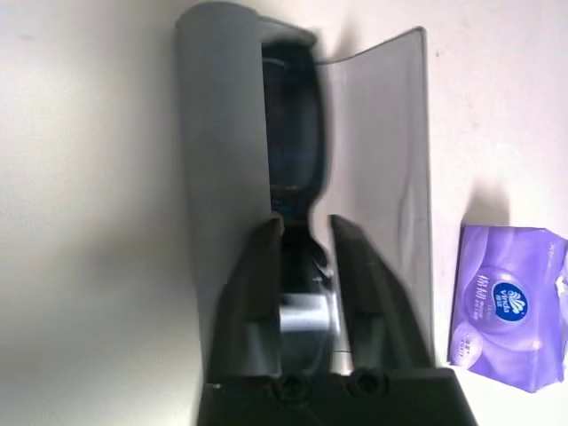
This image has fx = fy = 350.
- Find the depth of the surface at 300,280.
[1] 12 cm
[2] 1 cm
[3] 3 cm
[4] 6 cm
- 1
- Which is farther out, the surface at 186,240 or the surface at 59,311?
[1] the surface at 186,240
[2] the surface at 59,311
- 1
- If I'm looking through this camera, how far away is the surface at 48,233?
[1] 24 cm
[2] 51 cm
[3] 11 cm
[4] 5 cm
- 3
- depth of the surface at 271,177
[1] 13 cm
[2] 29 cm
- 1
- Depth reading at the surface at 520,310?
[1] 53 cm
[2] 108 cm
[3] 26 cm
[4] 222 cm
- 3
